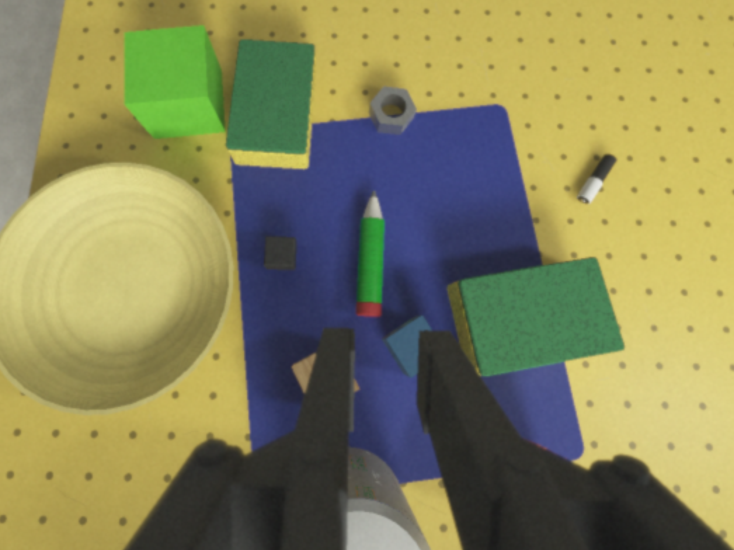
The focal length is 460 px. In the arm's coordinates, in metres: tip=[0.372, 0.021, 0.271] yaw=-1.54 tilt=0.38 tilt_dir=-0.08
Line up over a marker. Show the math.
Marker: at (371, 261)
Going straight down, the gripper lands at: (349, 347)
Error right in the picture ~ 0.013 m
Error up in the picture ~ 0.061 m
Picture right, in the arm's axes = (cos(yaw), sin(yaw)) = (cos(-1.54), sin(-1.54)) = (0.031, -1.000)
Picture up, in the arm's axes = (-sin(yaw), cos(yaw)) = (1.000, 0.031)
Move = error right * picture right + error up * picture up = 0.013 * (0.031, -1.000) + 0.061 * (1.000, 0.031) = (0.061, -0.011) m
Target = tip + move = (0.372, 0.021) + (0.061, -0.011) = (0.433, 0.010) m
Length of the move = sqrt(0.061**2 + (-0.011)**2) = 0.062 m
Lined up before moving (within 0.02 m)? 0.062 >= 0.02, so no
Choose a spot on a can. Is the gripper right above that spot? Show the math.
Can: at (381, 514)
Going straight down, the gripper lands at: (349, 347)
Error right in the picture ~ 0.011 m
Error up in the picture ~ -0.071 m
Picture right, in the arm's axes = (cos(yaw), sin(yaw)) = (cos(-1.54), sin(-1.54)) = (0.031, -1.000)
Picture up, in the arm's axes = (-sin(yaw), cos(yaw)) = (1.000, 0.031)
Move = error right * picture right + error up * picture up = 0.011 * (0.031, -1.000) + (-0.071) * (1.000, 0.031) = (-0.071, -0.013) m
Target = tip + move = (0.372, 0.021) + (-0.071, -0.013) = (0.301, 0.008) m
Length of the move = sqrt((-0.071)**2 + (-0.013)**2) = 0.072 m
Lined up (within 0.02 m)? 0.072 >= 0.02, so no
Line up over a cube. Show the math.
Cube: at (406, 344)
Going straight down, the gripper lands at: (349, 347)
Error right in the picture ~ 0.036 m
Error up in the picture ~ 0.003 m
Picture right, in the arm's axes = (cos(yaw), sin(yaw)) = (cos(-1.54), sin(-1.54)) = (0.031, -1.000)
Picture up, in the arm's axes = (-sin(yaw), cos(yaw)) = (1.000, 0.031)
Move = error right * picture right + error up * picture up = 0.036 * (0.031, -1.000) + 0.003 * (1.000, 0.031) = (0.004, -0.036) m
Target = tip + move = (0.372, 0.021) + (0.004, -0.036) = (0.376, -0.015) m
Length of the move = sqrt(0.004**2 + (-0.036)**2) = 0.036 m
Lined up before moving (within 0.02 m)? 0.036 >= 0.02, so no
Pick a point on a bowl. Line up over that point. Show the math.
Bowl: at (105, 288)
Going straight down, the gripper lands at: (349, 347)
Error right in the picture ~ -0.181 m
Error up in the picture ~ 0.037 m
Picture right, in the arm's axes = (cos(yaw), sin(yaw)) = (cos(-1.54), sin(-1.54)) = (0.031, -1.000)
Picture up, in the arm's axes = (-sin(yaw), cos(yaw)) = (1.000, 0.031)
Move = error right * picture right + error up * picture up = -0.181 * (0.031, -1.000) + 0.037 * (1.000, 0.031) = (0.031, 0.182) m
Target = tip + move = (0.372, 0.021) + (0.031, 0.182) = (0.403, 0.203) m
Length of the move = sqrt(0.031**2 + 0.182**2) = 0.185 m
Lined up before moving (within 0.02 m)? 0.185 >= 0.02, so no
